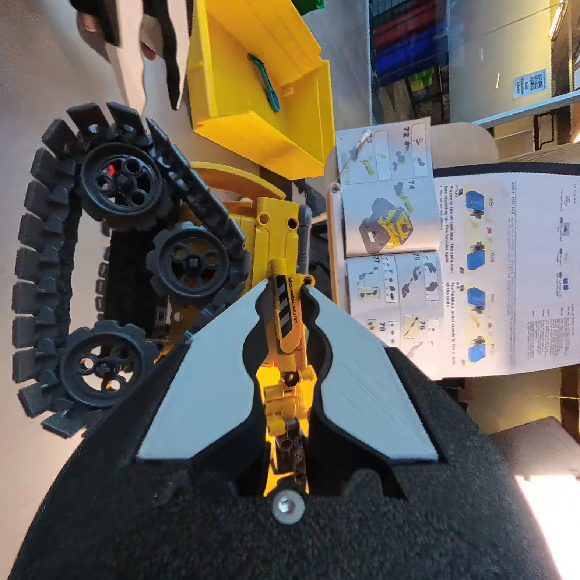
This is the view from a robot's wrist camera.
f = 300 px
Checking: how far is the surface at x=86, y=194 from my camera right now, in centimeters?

12.7 centimeters.

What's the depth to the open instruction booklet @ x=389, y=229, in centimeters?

40.8 centimeters.

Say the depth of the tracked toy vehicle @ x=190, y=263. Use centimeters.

13.5 centimeters.

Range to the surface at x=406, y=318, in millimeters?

399 millimeters.

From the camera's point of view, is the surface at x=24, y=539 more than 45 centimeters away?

No.

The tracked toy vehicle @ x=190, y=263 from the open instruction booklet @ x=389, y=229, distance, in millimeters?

334 millimeters.

